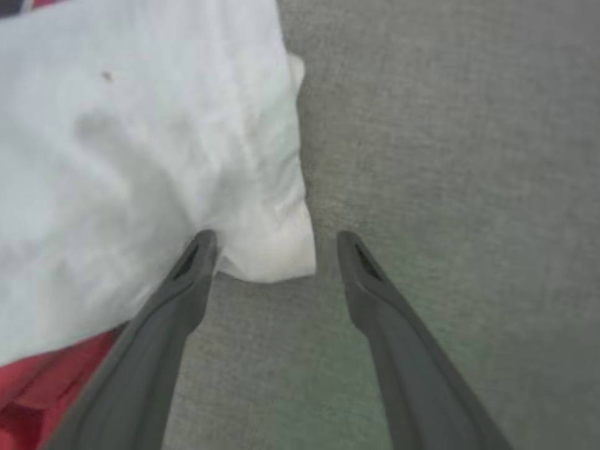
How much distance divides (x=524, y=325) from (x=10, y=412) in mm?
160

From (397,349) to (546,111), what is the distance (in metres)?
0.108

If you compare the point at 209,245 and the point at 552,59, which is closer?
the point at 209,245

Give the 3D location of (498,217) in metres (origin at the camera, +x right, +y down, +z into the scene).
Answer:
(0.069, -0.003, 0.111)

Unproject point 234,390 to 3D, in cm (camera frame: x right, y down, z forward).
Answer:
(-2.3, 5.8, 10.5)

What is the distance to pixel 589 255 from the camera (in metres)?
0.110

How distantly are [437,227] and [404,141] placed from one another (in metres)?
0.033

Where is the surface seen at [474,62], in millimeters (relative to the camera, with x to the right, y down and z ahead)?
(66, -61, 118)

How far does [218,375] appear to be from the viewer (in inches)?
4.14

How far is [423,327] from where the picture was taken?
0.076m

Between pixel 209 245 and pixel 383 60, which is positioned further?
pixel 383 60

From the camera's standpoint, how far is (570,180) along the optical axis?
113mm

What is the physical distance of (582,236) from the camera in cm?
11.1

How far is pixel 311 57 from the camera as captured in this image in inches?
4.59

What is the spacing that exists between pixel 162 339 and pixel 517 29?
164 mm

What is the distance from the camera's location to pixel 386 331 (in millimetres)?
75

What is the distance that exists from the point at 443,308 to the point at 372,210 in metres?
0.041

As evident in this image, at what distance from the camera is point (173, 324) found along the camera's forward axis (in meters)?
0.071

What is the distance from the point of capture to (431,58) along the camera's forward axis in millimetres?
118

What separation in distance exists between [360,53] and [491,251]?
0.086m
